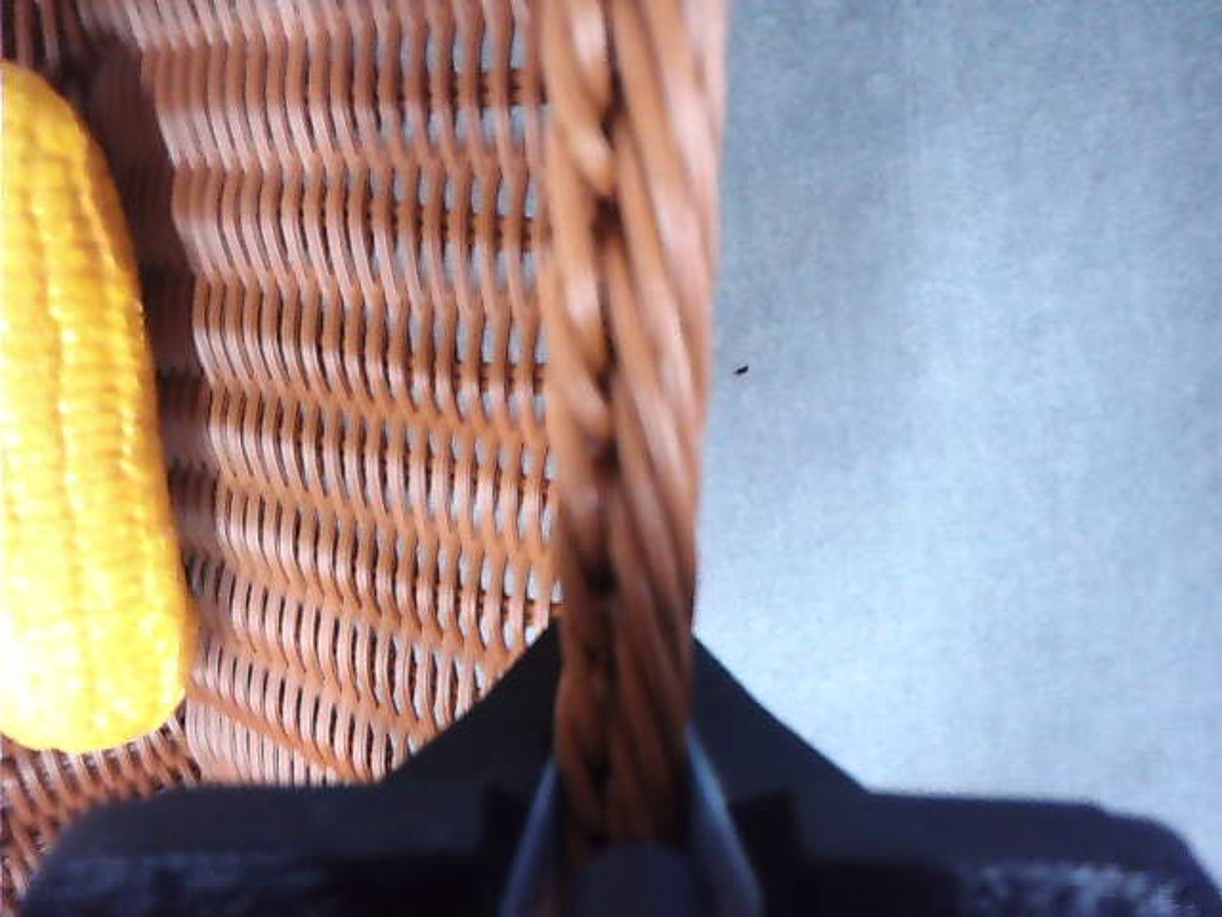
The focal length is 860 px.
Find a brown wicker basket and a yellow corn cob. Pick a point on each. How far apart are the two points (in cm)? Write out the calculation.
Brown wicker basket: at (384, 383), depth ≈ 18.1 cm
Yellow corn cob: at (77, 423), depth ≈ 18.9 cm
Difference in the image plane ≈ 6.9 cm
Depth difference = 18.9 - 18.1 = 0.8 cm
Distance = sqrt(difference in the image plane^2 + depth difference^2) = sqrt(6.9^2 + 0.8^2) = 6.9 cm
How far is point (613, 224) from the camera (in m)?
0.079
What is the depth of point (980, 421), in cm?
29.7
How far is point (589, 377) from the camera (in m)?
0.083
